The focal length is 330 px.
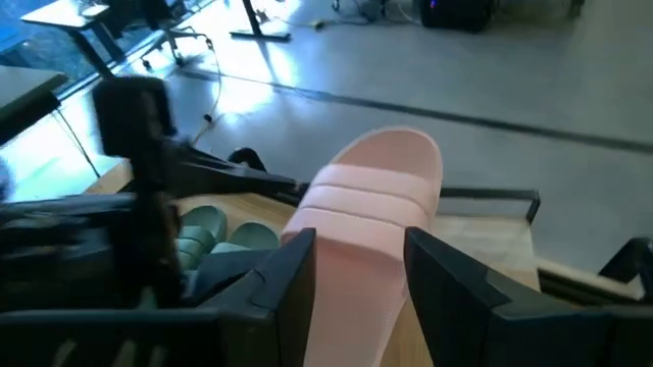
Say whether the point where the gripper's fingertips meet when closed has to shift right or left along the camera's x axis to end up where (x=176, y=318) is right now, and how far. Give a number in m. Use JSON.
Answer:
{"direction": "left", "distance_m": 0.027}

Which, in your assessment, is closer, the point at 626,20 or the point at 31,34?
the point at 626,20

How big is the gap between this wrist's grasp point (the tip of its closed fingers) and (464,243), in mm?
196

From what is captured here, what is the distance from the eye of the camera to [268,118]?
2.409 meters

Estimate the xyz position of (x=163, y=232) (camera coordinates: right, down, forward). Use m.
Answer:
(-0.096, 0.028, 0.188)

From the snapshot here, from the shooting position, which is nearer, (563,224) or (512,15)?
(563,224)

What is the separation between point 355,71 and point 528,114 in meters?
1.271

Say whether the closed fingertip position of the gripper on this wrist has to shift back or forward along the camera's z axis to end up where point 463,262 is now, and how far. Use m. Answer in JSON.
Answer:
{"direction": "back", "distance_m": 0.030}

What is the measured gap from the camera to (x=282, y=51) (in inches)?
122.22

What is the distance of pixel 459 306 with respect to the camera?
6.9cm

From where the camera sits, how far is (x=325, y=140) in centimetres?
212.4

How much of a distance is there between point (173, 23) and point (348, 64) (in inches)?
82.37

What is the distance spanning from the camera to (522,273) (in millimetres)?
250

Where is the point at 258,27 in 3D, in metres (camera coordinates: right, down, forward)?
(-0.768, -1.630, 3.408)

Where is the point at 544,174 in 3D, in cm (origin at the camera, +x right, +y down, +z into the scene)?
(101.8, -4.7, 158.3)

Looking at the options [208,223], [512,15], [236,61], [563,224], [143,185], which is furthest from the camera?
[236,61]

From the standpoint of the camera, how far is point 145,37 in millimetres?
3532

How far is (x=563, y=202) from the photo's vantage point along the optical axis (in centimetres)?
146.0

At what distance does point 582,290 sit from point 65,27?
2692 millimetres

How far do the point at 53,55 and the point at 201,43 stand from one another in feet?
4.332

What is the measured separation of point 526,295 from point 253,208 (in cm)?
50.6

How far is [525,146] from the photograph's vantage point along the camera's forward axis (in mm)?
1726

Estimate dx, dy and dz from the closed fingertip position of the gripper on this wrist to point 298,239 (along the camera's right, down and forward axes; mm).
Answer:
(-20, -3, -15)

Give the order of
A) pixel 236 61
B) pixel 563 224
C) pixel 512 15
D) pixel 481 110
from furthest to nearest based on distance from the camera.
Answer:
pixel 236 61 > pixel 512 15 > pixel 481 110 > pixel 563 224

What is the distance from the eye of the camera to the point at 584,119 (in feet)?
5.810

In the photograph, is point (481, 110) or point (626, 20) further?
point (626, 20)

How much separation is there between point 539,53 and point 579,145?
3.107 ft
